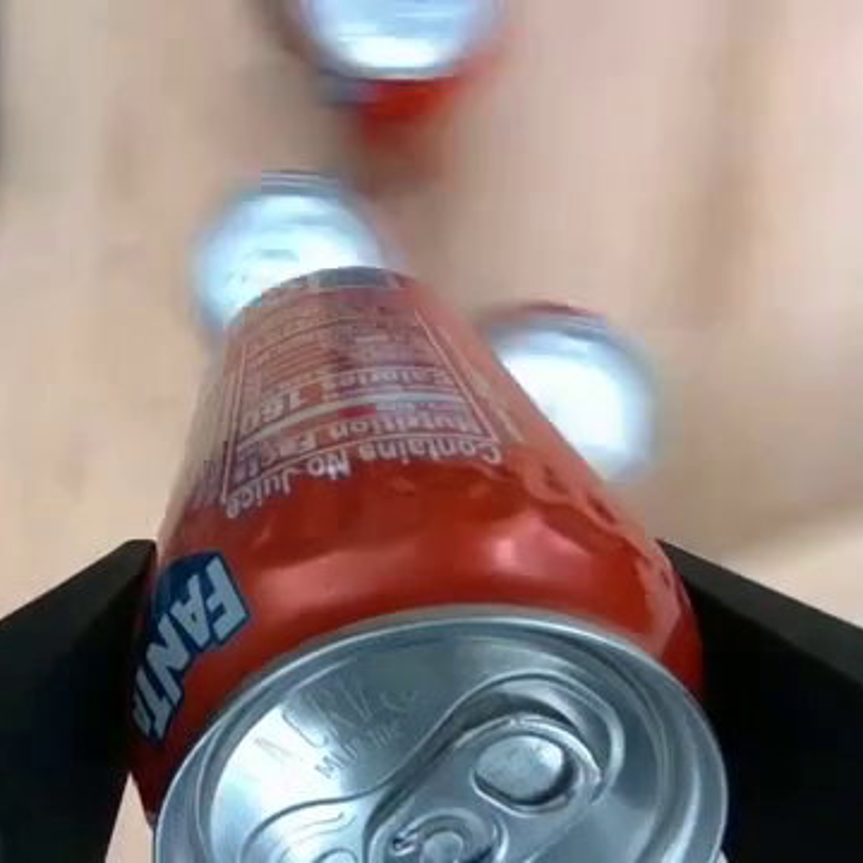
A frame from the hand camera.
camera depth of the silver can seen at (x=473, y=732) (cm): 7.2
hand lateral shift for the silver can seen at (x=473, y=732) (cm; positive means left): -0.3
